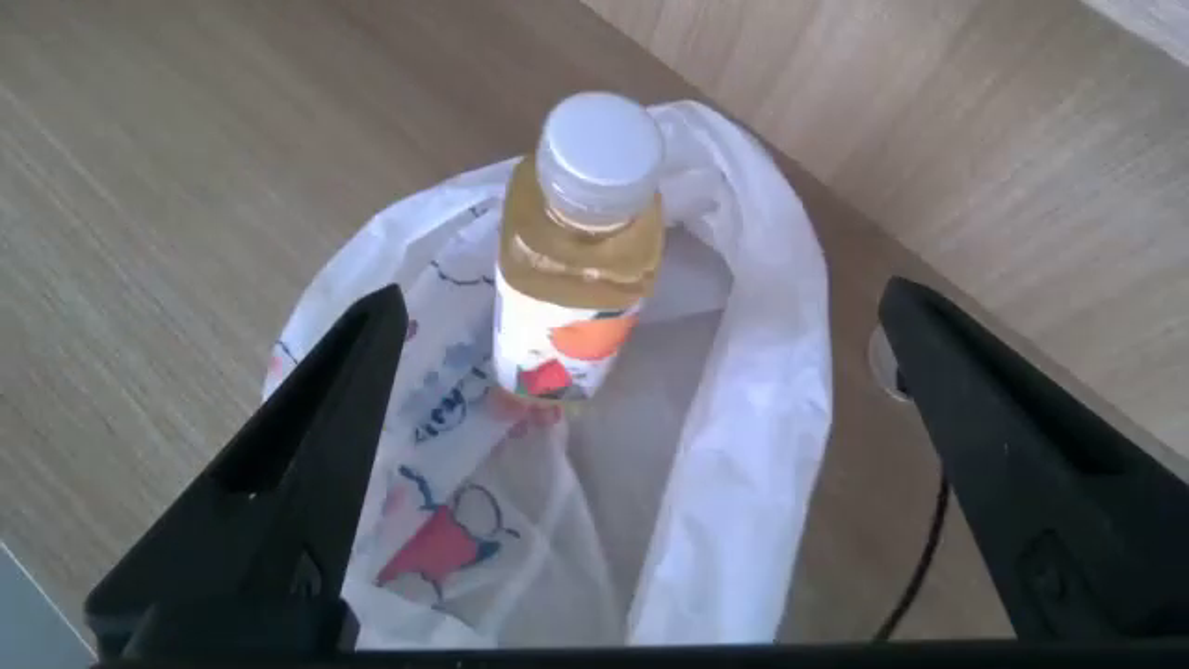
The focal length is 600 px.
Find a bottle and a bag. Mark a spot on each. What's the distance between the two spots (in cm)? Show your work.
Bottle: pixel (584, 223), depth ≈ 19.3 cm
Bag: pixel (587, 526), depth ≈ 30.0 cm
Gap in the image plane ≈ 13.3 cm
Depth gap = 30.0 − 19.3 = 10.7 cm
Distance = √(gap in the image plane² + depth gap²) = √(13.3² + 10.7²) = 17.1 cm
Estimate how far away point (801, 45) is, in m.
0.36
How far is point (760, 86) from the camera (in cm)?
39.7
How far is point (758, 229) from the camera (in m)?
0.27
